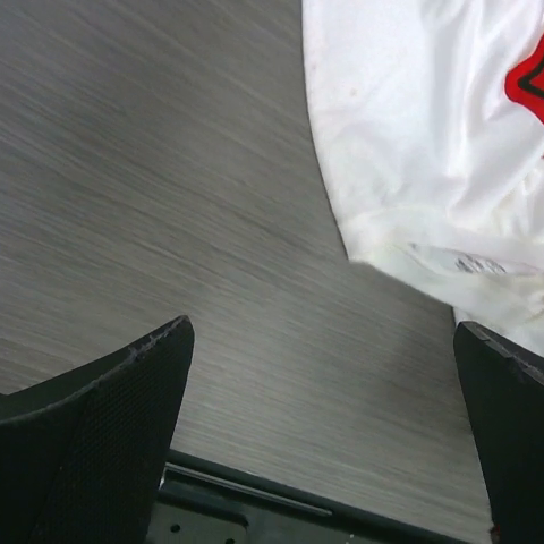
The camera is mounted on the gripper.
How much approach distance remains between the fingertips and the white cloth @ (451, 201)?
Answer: 15.9 centimeters.
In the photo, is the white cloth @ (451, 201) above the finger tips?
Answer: Yes.
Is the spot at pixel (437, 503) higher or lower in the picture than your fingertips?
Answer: Lower.
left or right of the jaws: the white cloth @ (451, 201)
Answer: Right.
